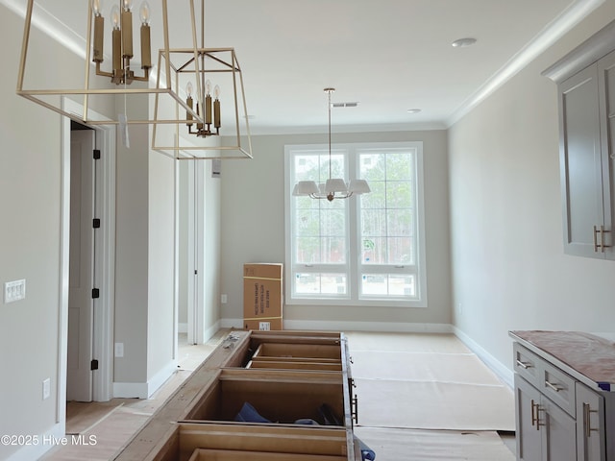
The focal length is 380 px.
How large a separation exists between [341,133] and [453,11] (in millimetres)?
3024

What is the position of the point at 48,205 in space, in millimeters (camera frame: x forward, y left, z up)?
(2535, 1740, 171)

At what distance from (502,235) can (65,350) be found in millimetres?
3805

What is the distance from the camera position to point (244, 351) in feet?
6.88

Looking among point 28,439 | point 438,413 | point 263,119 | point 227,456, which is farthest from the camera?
point 263,119

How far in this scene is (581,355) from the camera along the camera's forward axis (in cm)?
177

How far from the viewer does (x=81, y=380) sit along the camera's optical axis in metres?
3.23

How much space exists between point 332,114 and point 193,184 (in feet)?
6.55

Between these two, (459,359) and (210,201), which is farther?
(210,201)

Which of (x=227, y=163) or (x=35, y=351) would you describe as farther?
(x=227, y=163)

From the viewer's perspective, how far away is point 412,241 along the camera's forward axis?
5.41 metres

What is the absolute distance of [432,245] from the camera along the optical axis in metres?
5.33

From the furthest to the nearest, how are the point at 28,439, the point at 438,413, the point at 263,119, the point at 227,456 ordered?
the point at 263,119 → the point at 438,413 → the point at 28,439 → the point at 227,456

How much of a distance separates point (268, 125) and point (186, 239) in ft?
6.61

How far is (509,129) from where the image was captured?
11.2ft

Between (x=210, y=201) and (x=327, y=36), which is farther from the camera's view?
(x=210, y=201)

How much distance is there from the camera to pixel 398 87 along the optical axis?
3.89 m

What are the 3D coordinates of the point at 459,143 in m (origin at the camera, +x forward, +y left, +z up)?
(4.80, -1.94, 1.11)

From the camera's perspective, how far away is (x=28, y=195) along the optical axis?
2.35 meters

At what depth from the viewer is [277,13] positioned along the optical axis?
8.13 ft

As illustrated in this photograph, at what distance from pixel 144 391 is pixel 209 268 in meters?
2.02

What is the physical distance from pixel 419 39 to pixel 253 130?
3133 millimetres

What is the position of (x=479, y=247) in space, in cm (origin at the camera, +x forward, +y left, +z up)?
(424, -193, -19)
